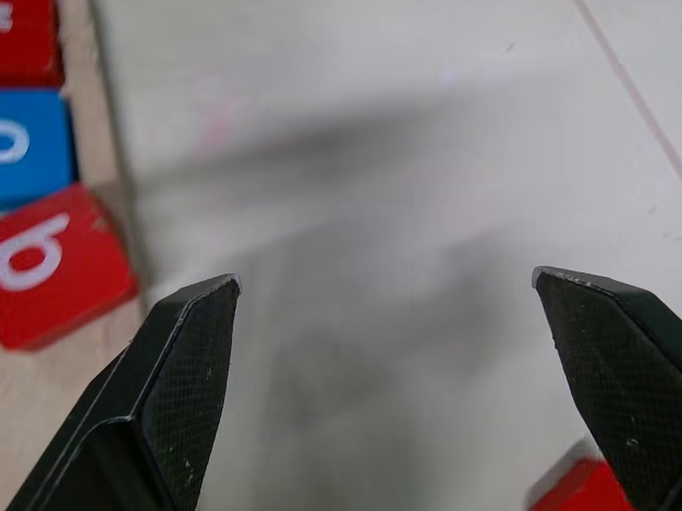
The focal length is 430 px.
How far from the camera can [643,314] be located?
2.80 inches

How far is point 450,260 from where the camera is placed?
0.514ft

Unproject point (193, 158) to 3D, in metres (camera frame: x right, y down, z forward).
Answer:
(-0.049, -0.032, 0.142)

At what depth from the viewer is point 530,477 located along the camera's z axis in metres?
0.14

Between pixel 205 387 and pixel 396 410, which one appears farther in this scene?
pixel 396 410

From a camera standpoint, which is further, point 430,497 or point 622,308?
point 430,497

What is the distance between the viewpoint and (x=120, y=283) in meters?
0.11

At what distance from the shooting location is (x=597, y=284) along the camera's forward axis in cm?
8.2

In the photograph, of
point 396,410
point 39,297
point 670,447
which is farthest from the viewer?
point 396,410

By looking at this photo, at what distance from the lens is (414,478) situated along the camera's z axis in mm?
130

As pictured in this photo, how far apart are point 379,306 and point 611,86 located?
18.2 cm

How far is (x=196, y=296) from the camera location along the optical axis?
0.08 metres

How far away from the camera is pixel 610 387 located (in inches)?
2.97

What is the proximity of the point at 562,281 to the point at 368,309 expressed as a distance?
0.07 m

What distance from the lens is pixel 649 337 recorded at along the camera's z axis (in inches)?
2.64

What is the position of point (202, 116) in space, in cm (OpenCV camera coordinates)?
(-4.8, -4.9, 14.8)

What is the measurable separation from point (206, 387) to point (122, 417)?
0.074 feet

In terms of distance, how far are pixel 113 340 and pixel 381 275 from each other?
0.08 metres

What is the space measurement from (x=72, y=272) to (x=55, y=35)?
0.246ft

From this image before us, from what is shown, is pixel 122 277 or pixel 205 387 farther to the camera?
pixel 122 277

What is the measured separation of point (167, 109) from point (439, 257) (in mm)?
108

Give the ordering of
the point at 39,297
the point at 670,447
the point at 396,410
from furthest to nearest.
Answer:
the point at 396,410 > the point at 39,297 > the point at 670,447

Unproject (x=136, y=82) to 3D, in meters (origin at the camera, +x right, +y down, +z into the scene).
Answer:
(-0.069, -0.059, 0.144)
